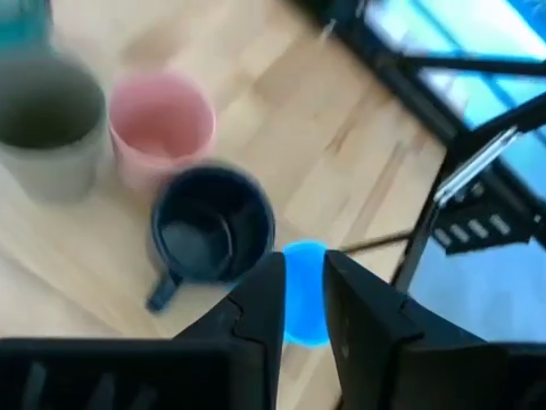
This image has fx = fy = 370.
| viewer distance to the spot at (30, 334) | 0.316 m |
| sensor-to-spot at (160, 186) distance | 0.327 m |
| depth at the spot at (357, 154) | 0.554 m |
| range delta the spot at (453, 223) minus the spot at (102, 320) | 0.413 m |
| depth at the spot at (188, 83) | 0.292 m |
